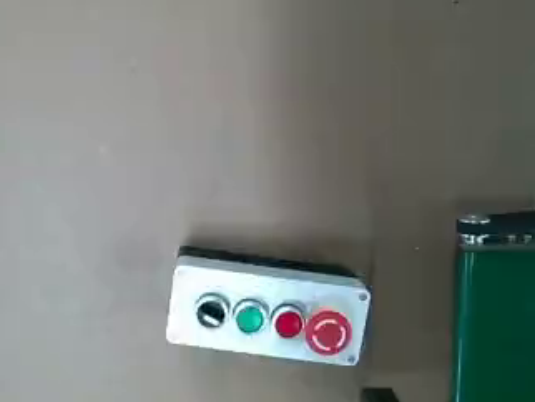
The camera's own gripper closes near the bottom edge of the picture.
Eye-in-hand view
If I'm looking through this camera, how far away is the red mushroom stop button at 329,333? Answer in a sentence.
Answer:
From the viewpoint of this photo, the red mushroom stop button at 329,333 is 21.2 inches away.
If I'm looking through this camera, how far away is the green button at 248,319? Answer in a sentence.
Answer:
From the viewpoint of this photo, the green button at 248,319 is 21.5 inches away.
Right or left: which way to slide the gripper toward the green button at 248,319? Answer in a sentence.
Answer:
To line up with the green button at 248,319, the gripper must shift right.
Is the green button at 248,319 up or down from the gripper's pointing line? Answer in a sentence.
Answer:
For pointing at the green button at 248,319, the required vertical shift in gripper coordinates is down.
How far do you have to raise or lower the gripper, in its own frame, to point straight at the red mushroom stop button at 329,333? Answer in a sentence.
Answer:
The up/down offset of the red mushroom stop button at 329,333 from the tool axis, in the tool frame, is 4.7 inches down.
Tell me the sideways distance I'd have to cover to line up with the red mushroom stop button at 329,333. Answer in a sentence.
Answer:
Taken left-right from the claw, the red mushroom stop button at 329,333 is located 4.1 inches to the right.
